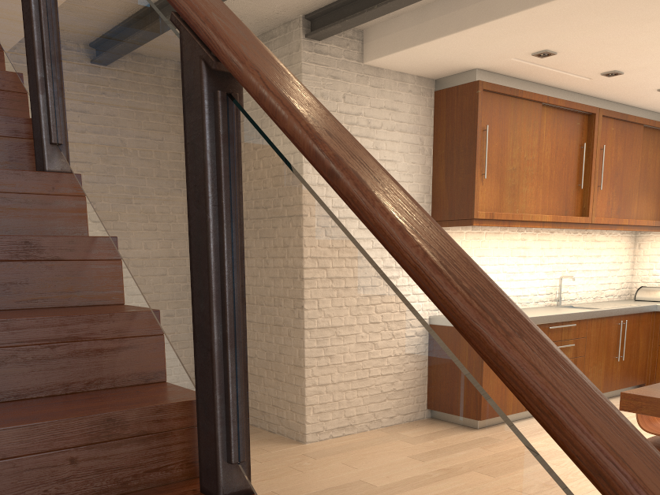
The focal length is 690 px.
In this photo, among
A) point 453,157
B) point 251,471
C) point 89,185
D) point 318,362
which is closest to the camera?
point 318,362

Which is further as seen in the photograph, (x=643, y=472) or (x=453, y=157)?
(x=453, y=157)

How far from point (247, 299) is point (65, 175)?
3.47 ft

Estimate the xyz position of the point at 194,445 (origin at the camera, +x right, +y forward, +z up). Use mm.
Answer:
(-317, 1547, -456)

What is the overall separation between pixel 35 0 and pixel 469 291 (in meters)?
1.82

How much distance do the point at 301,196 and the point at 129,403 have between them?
66cm

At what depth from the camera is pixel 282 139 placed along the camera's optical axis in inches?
209

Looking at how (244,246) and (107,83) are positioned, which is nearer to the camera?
(244,246)

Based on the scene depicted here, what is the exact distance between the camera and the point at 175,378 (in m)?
6.11

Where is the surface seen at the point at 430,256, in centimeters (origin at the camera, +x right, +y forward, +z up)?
(13, 93, -1)

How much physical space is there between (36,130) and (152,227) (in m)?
0.77

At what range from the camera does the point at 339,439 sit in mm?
1125

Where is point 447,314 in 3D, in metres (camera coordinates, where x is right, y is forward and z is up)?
(0.15, 0.88, -0.09)

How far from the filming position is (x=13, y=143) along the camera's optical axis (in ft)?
7.52

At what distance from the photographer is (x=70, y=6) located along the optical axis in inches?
79.8

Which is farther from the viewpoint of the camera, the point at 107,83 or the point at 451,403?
the point at 107,83

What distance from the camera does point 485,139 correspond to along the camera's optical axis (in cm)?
569

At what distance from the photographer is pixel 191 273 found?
145cm

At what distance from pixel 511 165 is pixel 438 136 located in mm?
648

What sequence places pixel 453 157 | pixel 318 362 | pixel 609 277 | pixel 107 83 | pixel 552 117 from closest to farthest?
pixel 318 362 < pixel 107 83 < pixel 453 157 < pixel 552 117 < pixel 609 277

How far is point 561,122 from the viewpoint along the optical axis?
640cm

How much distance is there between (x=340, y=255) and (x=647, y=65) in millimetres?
5218

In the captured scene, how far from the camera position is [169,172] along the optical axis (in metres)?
1.59
